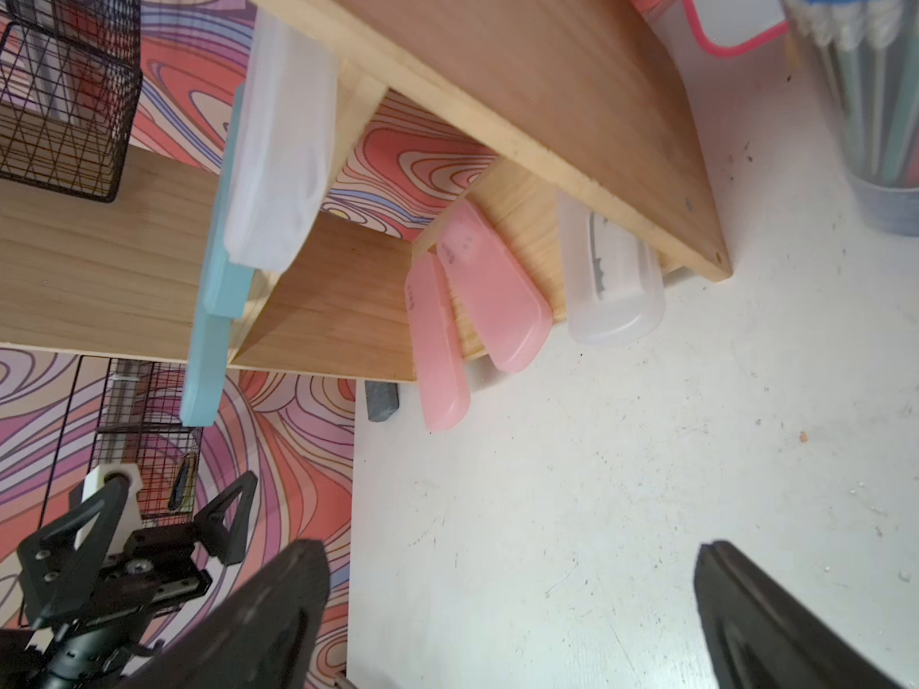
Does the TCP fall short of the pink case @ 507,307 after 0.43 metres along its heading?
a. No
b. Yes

a

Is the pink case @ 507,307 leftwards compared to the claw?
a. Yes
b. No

a

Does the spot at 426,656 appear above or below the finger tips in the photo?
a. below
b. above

a

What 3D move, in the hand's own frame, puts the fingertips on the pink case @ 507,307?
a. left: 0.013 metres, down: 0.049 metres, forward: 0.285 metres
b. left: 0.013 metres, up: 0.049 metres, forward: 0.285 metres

a

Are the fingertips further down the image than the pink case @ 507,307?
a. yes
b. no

a

